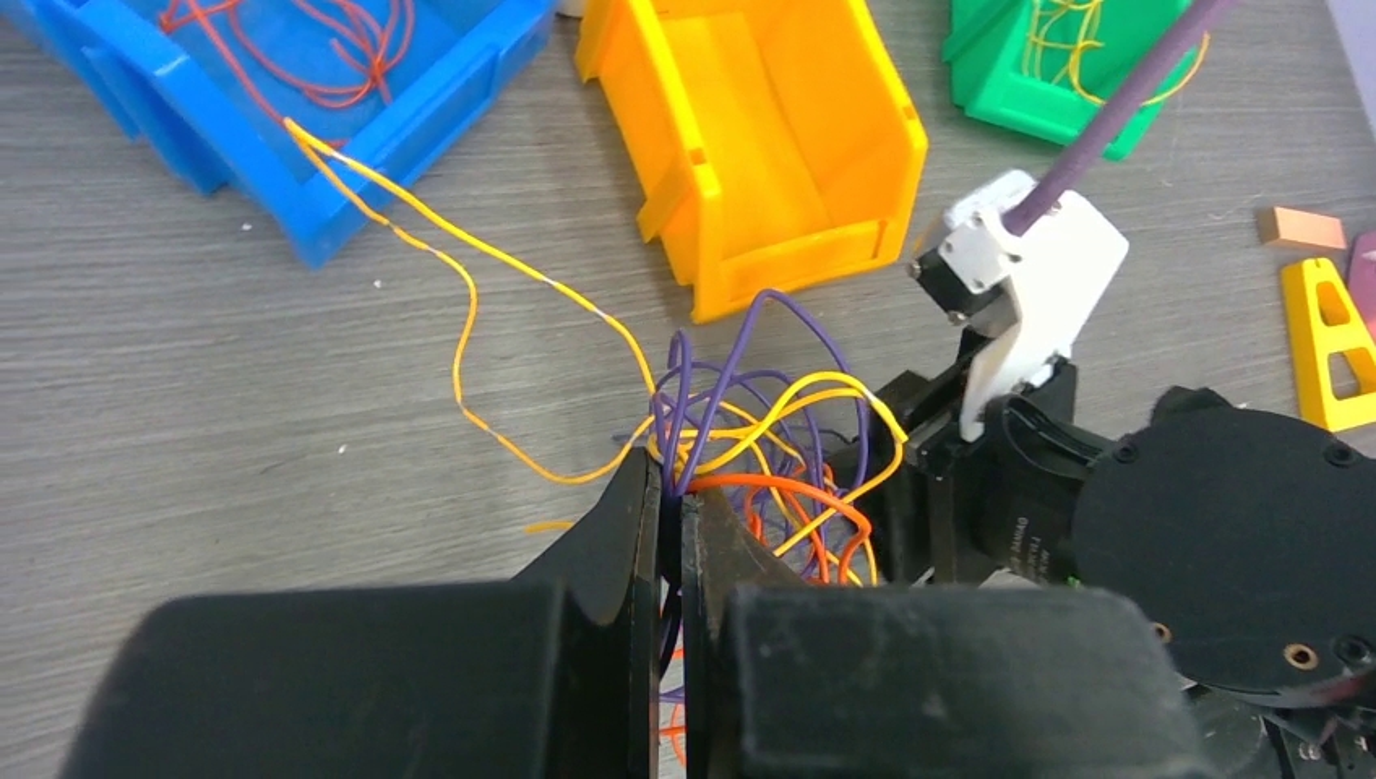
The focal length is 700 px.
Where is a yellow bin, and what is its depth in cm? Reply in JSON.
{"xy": [756, 96], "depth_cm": 38.9}
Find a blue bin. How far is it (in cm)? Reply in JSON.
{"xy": [164, 85], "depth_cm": 19.1}
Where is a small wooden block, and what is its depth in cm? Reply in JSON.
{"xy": [1292, 228], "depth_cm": 51.7}
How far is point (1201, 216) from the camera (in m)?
0.504
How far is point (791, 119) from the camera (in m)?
0.390
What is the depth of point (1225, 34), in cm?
55.9
